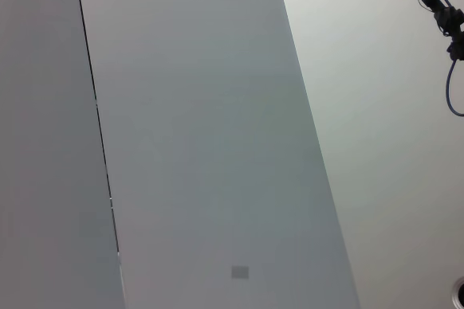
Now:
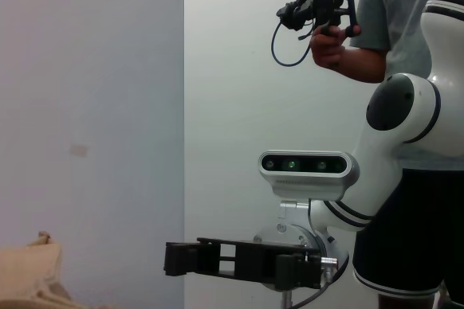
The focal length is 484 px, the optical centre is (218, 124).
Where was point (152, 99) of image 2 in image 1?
[300, 202]
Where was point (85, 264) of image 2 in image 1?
out of view
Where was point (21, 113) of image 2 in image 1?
[179, 246]
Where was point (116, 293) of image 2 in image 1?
out of view
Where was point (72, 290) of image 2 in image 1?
out of view
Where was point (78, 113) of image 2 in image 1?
[232, 233]
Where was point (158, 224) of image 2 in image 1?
out of view
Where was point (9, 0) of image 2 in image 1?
[149, 139]
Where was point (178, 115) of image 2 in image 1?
[330, 213]
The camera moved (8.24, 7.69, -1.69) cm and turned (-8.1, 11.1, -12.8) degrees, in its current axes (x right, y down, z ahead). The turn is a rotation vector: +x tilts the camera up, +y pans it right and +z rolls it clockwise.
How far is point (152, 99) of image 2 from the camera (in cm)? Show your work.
In image 1: (300, 202)
Lens distortion: small
With the camera's turn undone = (300, 202) rotated by (8.1, -11.1, 12.8) degrees = (194, 138)
Shift in x = 194 - 152 = 42 px
Pixels from centre = 194 - 218 = -24 px
Depth = (focal length * move right - pixels from centre * move ahead) / shift = (484 * 8.24 - (-24) * (-1.69)) / 42 = (3988.16 - 40.56) / 42 = 3947.6 / 42 = 94.0 cm
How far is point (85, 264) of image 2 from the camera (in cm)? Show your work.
In image 1: out of view, so can't triangulate
Estimated depth ≈ 90.6 cm
